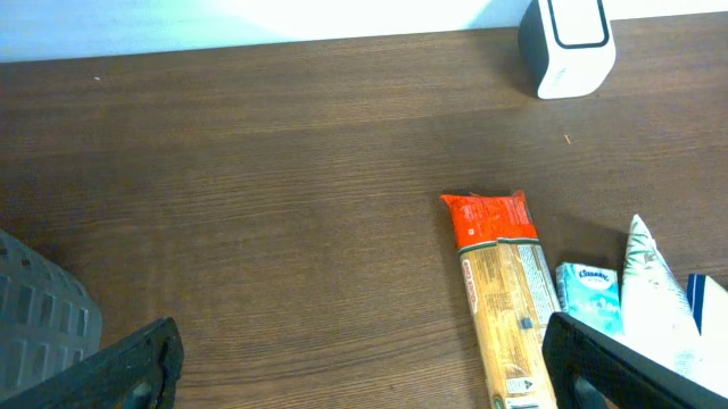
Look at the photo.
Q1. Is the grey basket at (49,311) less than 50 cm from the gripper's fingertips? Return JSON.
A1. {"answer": true}

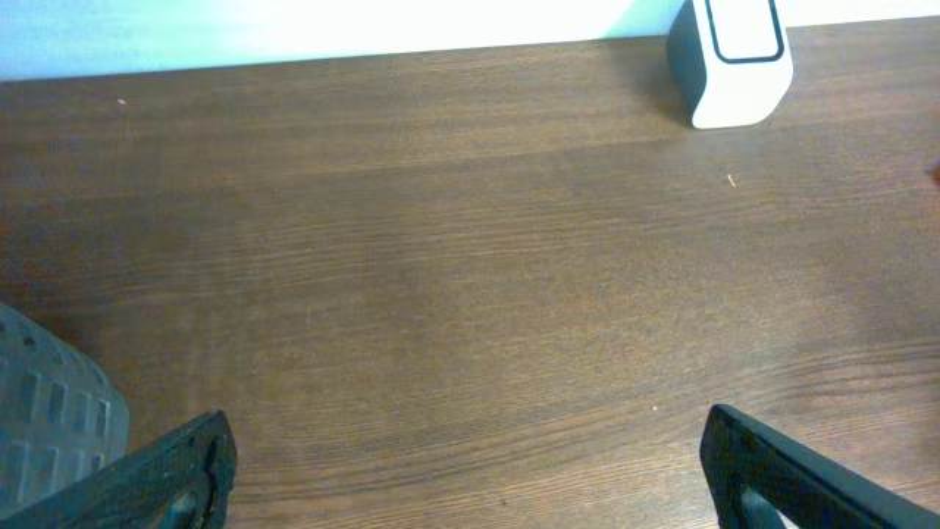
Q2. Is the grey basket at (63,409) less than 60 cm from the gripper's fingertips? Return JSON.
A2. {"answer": true}

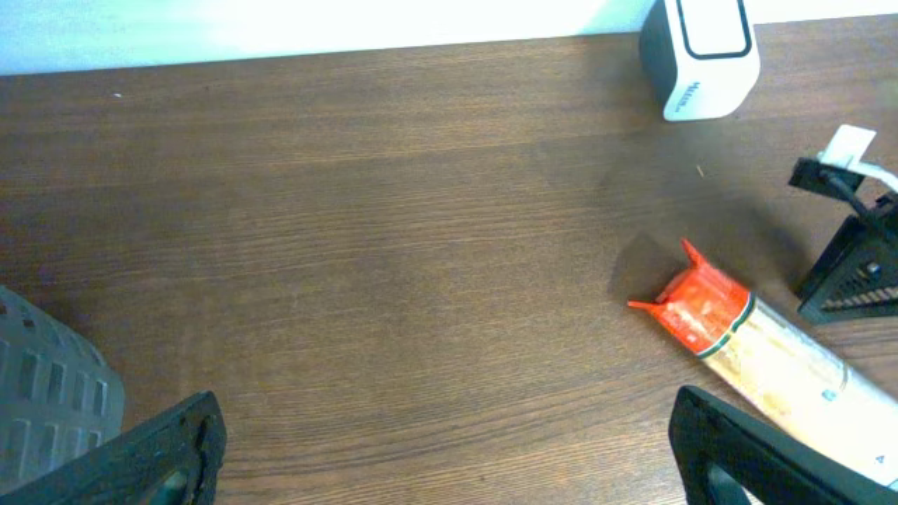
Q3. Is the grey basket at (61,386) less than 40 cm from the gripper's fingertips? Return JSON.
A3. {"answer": true}

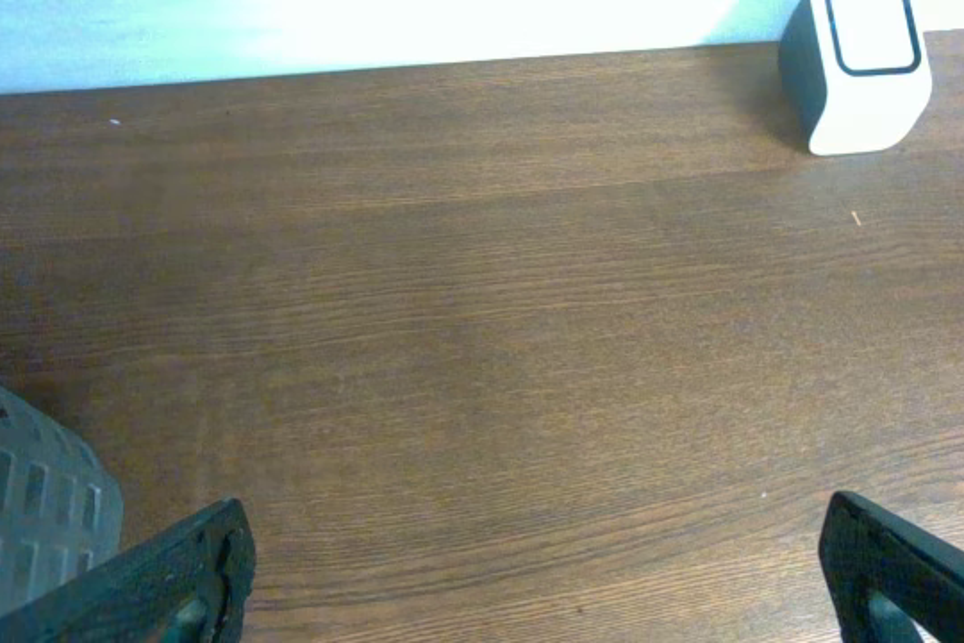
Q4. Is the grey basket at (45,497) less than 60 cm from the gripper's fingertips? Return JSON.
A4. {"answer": true}

